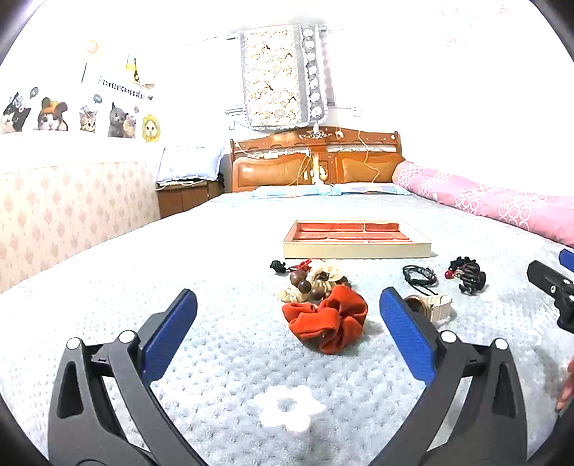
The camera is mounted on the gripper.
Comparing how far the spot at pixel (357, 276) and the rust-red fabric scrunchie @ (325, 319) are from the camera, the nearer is the rust-red fabric scrunchie @ (325, 319).
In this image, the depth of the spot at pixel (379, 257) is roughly 42.8cm.
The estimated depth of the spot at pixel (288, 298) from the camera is 30.5cm.
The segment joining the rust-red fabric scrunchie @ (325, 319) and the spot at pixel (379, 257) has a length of 28.3cm.
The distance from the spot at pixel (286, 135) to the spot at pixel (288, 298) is 208.8cm.
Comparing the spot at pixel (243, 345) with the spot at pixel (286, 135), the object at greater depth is the spot at pixel (286, 135).
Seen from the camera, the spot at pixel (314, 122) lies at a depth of 193.9cm.
